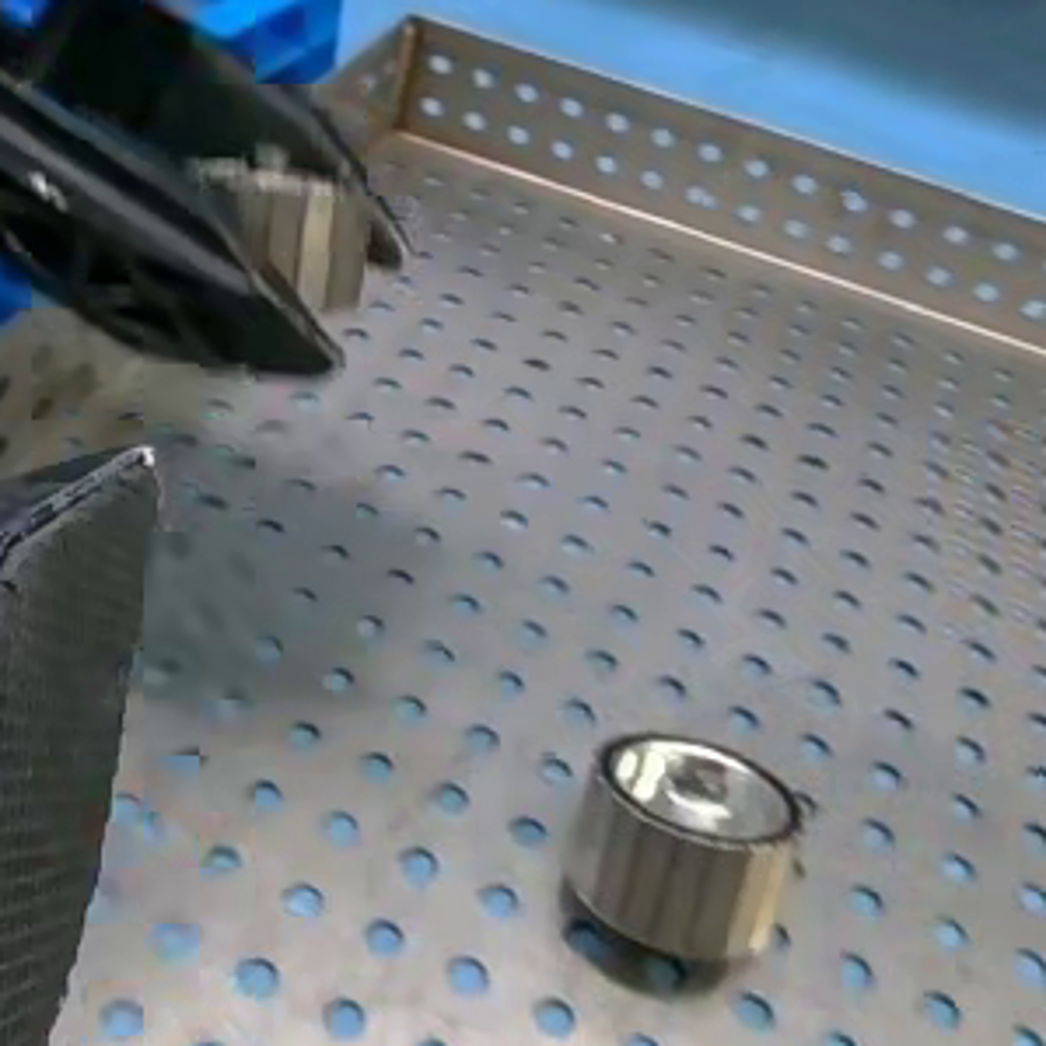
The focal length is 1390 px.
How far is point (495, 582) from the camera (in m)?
0.29
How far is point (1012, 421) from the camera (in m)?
0.36
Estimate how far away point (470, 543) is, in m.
0.29
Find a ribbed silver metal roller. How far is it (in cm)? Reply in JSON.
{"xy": [683, 834], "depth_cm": 21.2}
